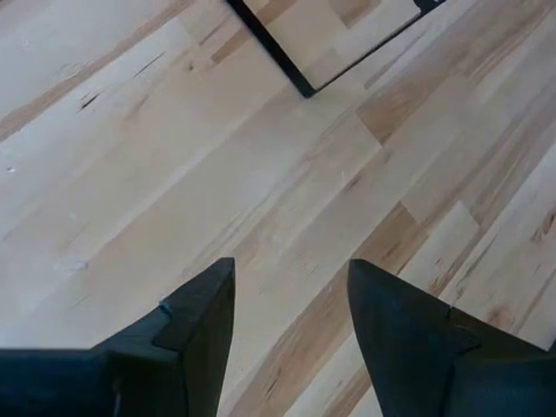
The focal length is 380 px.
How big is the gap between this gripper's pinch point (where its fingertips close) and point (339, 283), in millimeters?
204

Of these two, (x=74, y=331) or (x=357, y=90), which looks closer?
(x=74, y=331)

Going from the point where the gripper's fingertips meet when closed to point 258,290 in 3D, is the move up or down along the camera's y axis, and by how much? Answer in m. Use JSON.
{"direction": "down", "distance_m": 0.041}

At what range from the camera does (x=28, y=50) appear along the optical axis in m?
0.233

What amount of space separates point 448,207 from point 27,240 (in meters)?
0.337

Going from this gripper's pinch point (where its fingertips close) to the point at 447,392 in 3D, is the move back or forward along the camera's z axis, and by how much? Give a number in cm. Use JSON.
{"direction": "back", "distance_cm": 4.8}

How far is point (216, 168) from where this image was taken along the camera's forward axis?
27.3cm

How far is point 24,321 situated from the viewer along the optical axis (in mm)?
224

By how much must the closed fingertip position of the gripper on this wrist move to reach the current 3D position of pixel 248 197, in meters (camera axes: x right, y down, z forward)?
(-0.028, -0.028, 0.171)

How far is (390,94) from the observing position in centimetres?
33.3

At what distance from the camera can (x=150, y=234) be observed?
0.254 meters

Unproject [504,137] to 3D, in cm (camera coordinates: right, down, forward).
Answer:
(22.5, -7.1, 38.0)

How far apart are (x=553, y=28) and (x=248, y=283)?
16.89 inches

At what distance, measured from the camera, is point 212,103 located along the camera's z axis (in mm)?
275

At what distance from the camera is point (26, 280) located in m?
0.226

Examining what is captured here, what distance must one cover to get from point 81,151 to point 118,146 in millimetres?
23

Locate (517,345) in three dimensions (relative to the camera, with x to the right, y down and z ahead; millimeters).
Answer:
(39, 23, 62)

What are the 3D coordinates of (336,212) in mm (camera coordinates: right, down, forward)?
(47, 3, 307)

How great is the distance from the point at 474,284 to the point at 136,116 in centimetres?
32.8

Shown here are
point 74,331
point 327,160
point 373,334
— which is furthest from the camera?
point 327,160

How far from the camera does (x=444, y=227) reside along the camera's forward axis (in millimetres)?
346

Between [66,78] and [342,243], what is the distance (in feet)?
0.762

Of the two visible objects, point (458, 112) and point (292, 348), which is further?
point (458, 112)

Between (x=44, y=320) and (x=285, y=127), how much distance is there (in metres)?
0.213

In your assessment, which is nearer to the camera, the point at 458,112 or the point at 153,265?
the point at 153,265

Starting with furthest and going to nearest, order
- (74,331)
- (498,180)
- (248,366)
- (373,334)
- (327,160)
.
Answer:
1. (498,180)
2. (327,160)
3. (248,366)
4. (74,331)
5. (373,334)

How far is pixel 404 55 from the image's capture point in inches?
13.44
